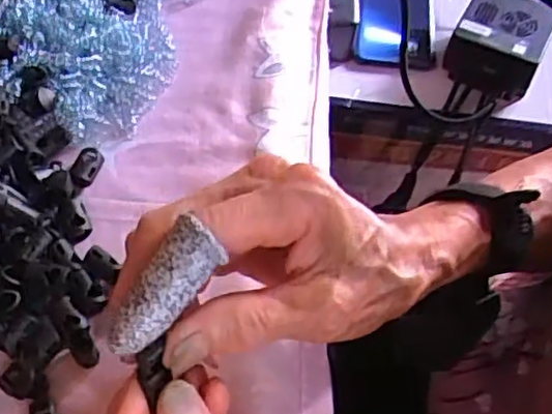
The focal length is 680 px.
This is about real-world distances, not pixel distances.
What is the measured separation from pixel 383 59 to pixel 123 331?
1.475ft

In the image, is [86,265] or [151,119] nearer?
[86,265]

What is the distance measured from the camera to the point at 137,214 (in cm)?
34.9

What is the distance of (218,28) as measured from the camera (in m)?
0.42

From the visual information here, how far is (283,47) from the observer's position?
0.41 meters

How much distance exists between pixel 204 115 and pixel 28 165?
0.327 feet

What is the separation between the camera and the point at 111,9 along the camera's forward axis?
1.311 ft

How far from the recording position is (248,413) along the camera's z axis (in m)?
0.29

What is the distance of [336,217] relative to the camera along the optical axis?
0.821ft

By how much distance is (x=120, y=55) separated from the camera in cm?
38.5

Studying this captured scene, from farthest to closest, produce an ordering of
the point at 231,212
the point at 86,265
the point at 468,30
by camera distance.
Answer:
the point at 468,30 → the point at 86,265 → the point at 231,212

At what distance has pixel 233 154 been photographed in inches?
14.55

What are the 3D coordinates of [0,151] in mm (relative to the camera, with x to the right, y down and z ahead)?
(-139, -28, 332)

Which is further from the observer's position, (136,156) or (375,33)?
(375,33)

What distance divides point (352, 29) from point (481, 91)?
0.12 meters

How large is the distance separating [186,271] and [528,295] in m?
0.26

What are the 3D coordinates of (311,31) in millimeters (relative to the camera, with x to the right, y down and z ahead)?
(23, -115, 440)

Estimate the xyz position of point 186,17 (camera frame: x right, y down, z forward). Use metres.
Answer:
(-0.057, -0.122, 0.425)

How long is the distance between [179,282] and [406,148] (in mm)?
436

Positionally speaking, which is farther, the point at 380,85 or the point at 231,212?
the point at 380,85

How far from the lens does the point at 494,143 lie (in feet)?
1.97

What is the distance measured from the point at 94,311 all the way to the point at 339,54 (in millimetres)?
370

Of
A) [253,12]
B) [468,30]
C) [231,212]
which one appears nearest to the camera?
[231,212]
